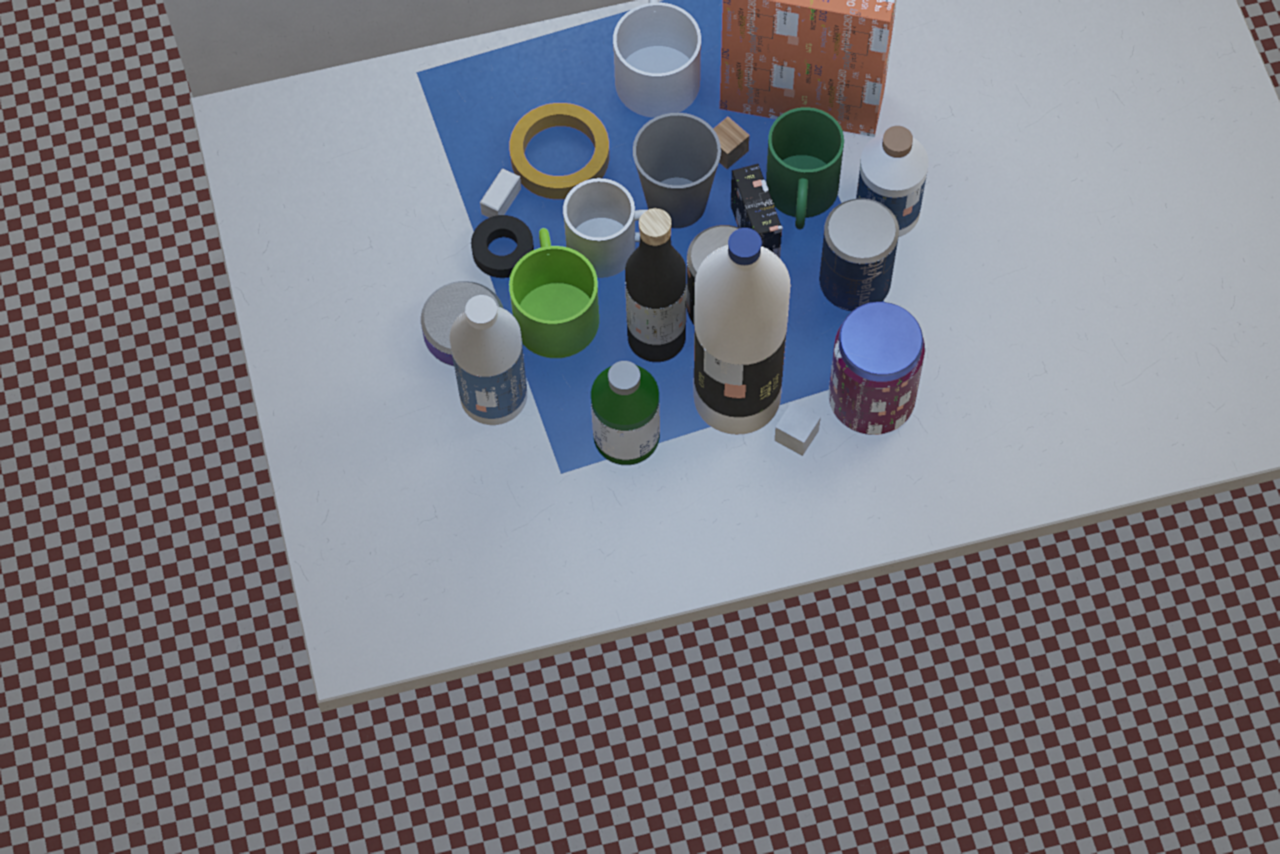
What depth does the camera see the spot at <495, 397> at?
a: 15.5 ft b: 8.2 ft
Answer: b
how far away is the can at <858, 253> from the camera in this shot
a: 8.3 ft b: 14.7 ft
Answer: a
Is the bottle at <488, 362> more than 4 ft from where the picture was taken?
a: Yes b: No
Answer: a
